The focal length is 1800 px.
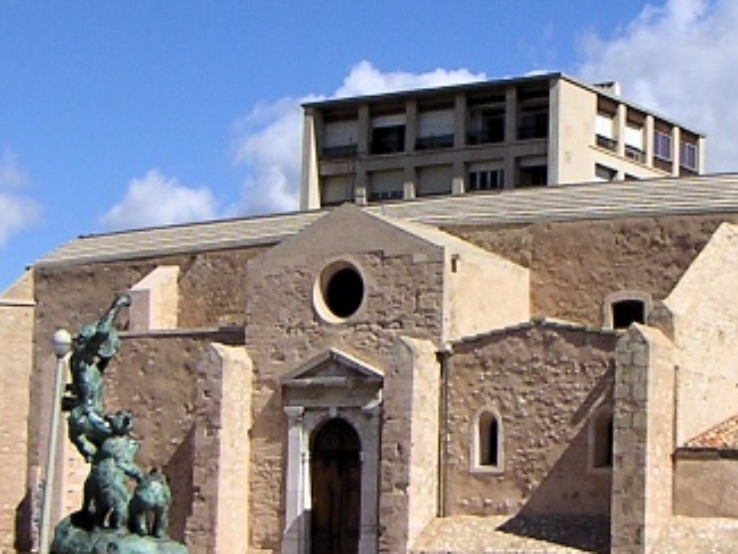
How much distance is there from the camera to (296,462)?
3535cm

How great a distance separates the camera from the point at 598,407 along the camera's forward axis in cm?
3185

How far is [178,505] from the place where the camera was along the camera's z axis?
37.5 m

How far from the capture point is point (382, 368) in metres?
34.4

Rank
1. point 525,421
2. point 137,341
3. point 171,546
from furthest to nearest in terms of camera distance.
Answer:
point 137,341 → point 525,421 → point 171,546

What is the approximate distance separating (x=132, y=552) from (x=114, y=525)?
0.61m

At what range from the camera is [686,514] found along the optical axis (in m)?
30.4

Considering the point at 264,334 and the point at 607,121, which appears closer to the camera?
the point at 264,334

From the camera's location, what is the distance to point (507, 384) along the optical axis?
33074mm

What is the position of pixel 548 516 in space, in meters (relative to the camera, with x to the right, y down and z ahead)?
(3.21, 4.28, 32.26)

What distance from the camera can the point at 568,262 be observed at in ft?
116

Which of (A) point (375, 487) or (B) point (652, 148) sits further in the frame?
(B) point (652, 148)

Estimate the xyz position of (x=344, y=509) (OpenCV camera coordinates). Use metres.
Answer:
(-0.48, 4.50, 35.01)

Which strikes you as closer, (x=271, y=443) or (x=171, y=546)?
(x=171, y=546)

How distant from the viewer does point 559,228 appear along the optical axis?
35.6 m

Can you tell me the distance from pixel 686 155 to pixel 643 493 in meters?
50.1

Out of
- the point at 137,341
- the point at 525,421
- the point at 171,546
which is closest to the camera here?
the point at 171,546

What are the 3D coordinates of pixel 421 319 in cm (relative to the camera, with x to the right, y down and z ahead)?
(99, 80, 3419)

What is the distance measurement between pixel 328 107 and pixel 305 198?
403cm

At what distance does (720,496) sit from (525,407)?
423 cm

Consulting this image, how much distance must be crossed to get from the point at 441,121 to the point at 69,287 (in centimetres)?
3142

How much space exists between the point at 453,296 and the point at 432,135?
1528 inches

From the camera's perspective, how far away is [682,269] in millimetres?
34049
